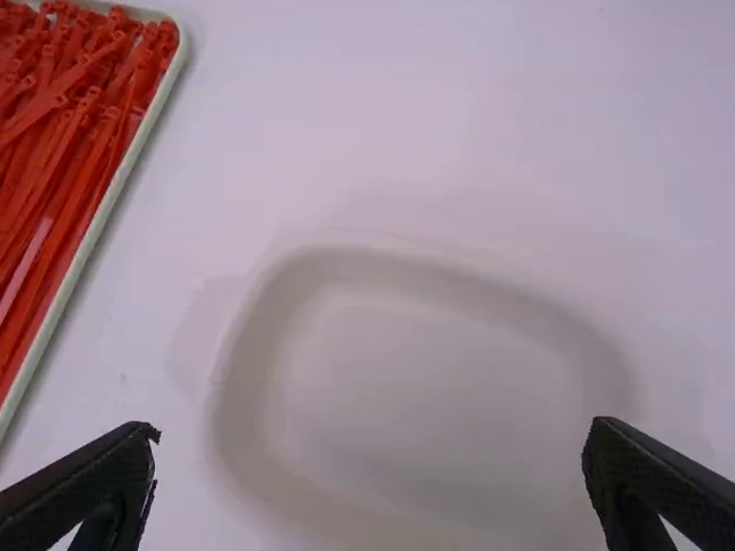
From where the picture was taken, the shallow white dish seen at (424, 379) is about 0.236 m away.
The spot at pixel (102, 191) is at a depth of 0.285 m.
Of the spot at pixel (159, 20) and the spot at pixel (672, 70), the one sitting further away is the spot at pixel (159, 20).
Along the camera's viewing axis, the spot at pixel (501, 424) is 0.224 m out.
